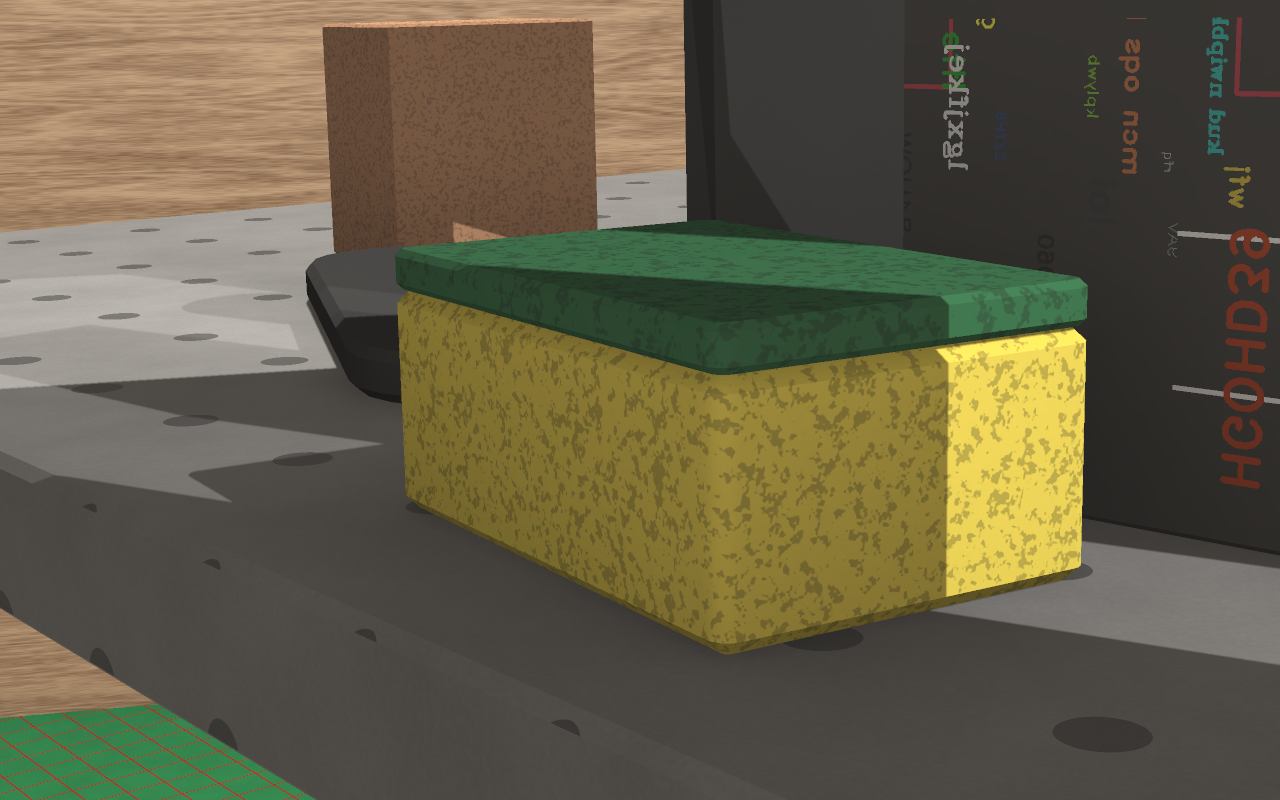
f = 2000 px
camera range to the surface at <677, 377> (centimeters): 23.1
camera range to the sponge seen at <748, 420> (centimeters): 22.6
camera range to the surface at <850, 457> (centimeters): 23.4
camera range to the box seen at <459, 130> (centimeters): 56.7
